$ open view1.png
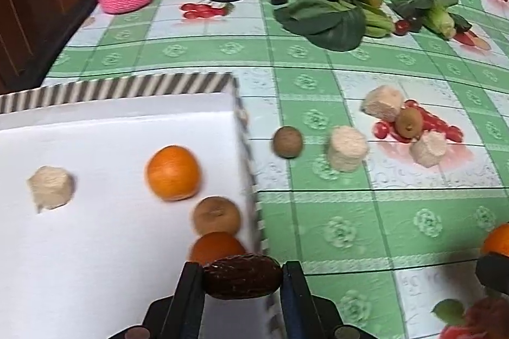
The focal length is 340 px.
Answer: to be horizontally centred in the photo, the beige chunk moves right.
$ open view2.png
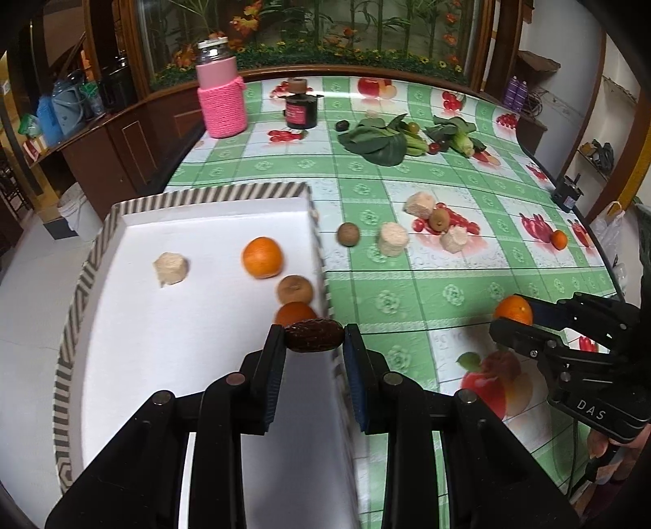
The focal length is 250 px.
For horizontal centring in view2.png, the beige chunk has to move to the right.
